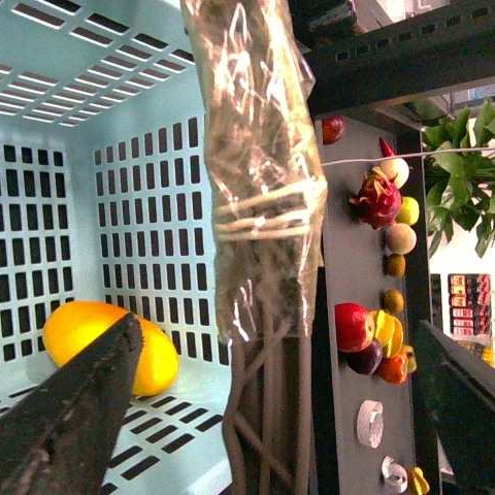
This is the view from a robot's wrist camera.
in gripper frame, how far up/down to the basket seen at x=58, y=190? 73 millimetres down
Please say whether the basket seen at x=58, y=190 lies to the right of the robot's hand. No
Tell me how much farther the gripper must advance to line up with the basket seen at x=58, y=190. Approximately 252 millimetres
